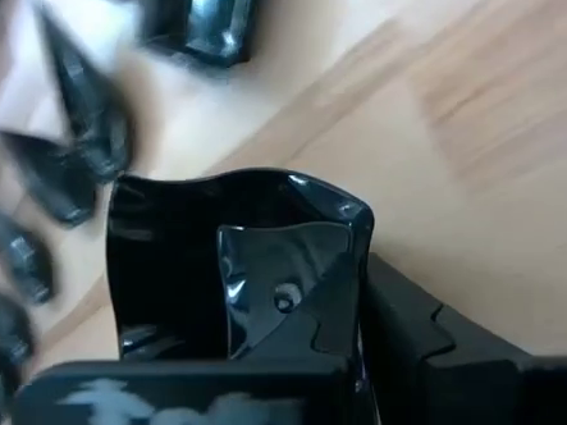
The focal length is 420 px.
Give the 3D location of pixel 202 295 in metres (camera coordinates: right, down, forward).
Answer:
(-0.025, 0.025, 0.133)

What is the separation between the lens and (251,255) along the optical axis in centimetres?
12.5

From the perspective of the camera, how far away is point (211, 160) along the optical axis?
17.5cm

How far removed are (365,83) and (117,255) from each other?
0.09 meters

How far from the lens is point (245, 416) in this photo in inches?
1.37

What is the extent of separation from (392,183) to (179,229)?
6.5 cm

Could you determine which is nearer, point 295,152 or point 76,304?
point 295,152

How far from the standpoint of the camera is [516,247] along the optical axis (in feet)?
0.32

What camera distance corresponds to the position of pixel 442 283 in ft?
0.37

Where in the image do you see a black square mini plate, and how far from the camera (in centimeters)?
(227, 270), 12.8 centimeters

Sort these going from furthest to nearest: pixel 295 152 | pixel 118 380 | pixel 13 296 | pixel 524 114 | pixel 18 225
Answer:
1. pixel 13 296
2. pixel 18 225
3. pixel 295 152
4. pixel 524 114
5. pixel 118 380

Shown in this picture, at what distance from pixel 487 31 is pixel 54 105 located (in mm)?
266

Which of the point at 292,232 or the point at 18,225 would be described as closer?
the point at 292,232

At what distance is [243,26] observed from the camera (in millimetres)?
140

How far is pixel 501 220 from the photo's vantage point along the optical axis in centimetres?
9.9

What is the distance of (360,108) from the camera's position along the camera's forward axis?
0.405 feet

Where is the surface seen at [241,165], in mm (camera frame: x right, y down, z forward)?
(-16, -18, 163)

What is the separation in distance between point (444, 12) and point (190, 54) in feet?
0.32
